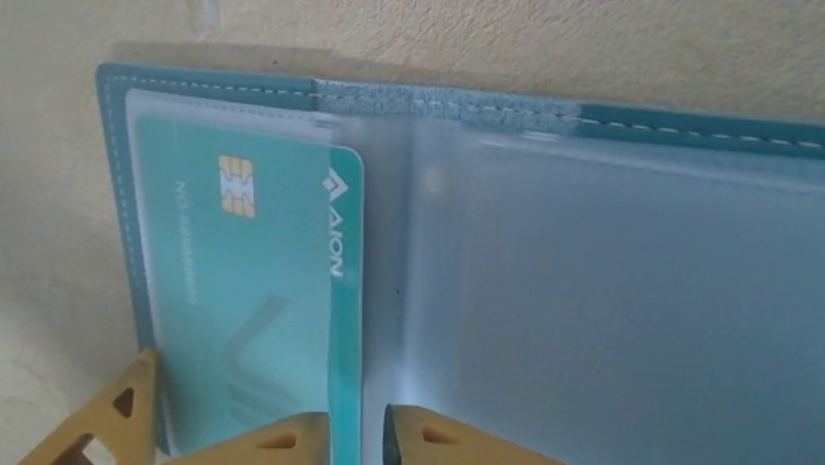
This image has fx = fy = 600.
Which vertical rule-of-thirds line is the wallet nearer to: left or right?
right
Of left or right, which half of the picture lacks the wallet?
left
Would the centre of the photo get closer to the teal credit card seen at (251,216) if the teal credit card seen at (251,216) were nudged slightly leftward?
no
